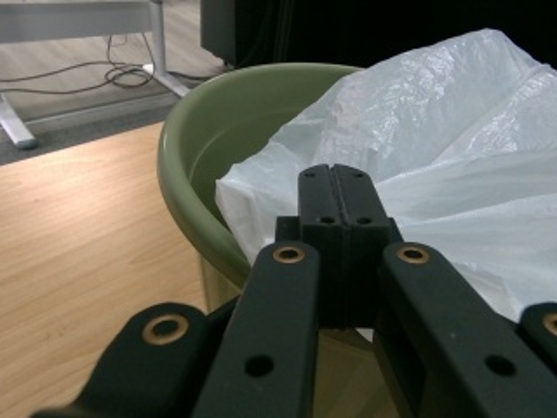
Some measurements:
Prompt: Tell me the distance between the camera and the surface at x=56, y=58.
[a] 210 cm [b] 115 cm [c] 63 cm
Response: [a] 210 cm

Prompt: Range to the surface at x=213, y=138?
[a] 43 cm [b] 22 cm
Response: [b] 22 cm

Prompt: In this picture, how far from the camera is the surface at x=305, y=86?
[a] 8 cm [b] 26 cm [c] 15 cm
Response: [b] 26 cm

Prompt: Distance of the surface at x=33, y=356 relative to the surface at x=91, y=190?
[a] 38 cm [b] 5 cm [c] 19 cm [d] 10 cm
Response: [c] 19 cm

Prompt: Any idea how far the surface at x=305, y=86 is from the surface at x=213, y=138?
[a] 4 cm [b] 8 cm
Response: [b] 8 cm

Prompt: Which has the larger depth value, the surface at x=70, y=241 or the surface at x=60, y=79?
[a] the surface at x=60, y=79 [b] the surface at x=70, y=241
Response: [a] the surface at x=60, y=79

Prompt: I'd like the distance from the camera to the surface at x=91, y=190.
[a] 43 cm [b] 14 cm [c] 76 cm [d] 24 cm
Response: [a] 43 cm

